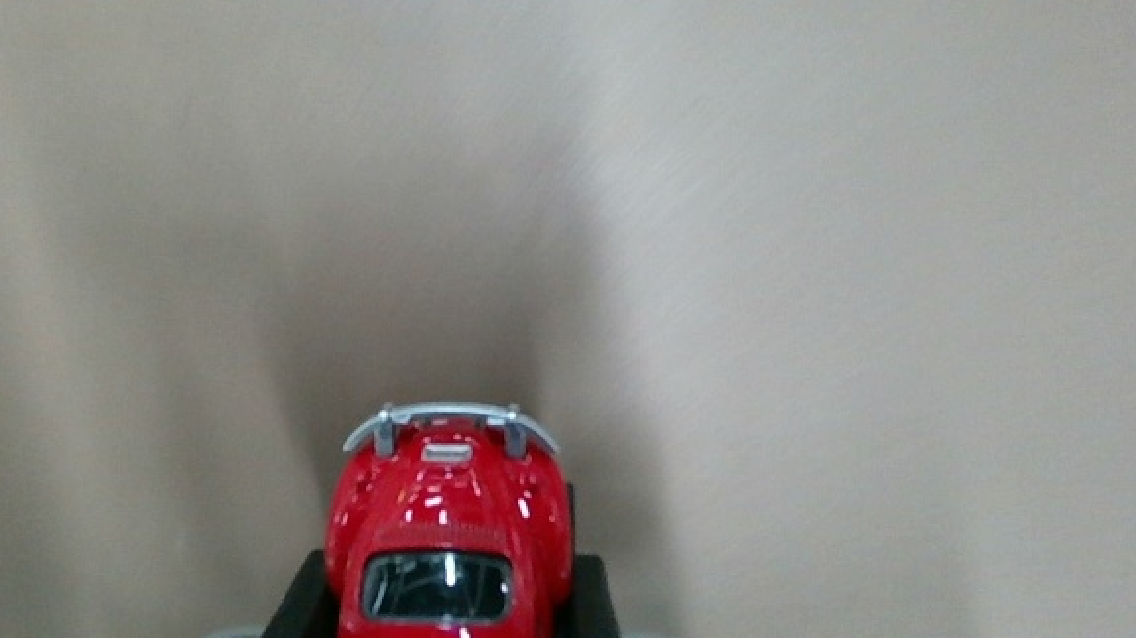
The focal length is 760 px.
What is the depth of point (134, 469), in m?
0.185
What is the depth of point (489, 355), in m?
0.184
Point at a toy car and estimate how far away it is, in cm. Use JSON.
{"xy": [451, 510], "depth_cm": 13.2}
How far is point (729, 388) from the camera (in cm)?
18.5
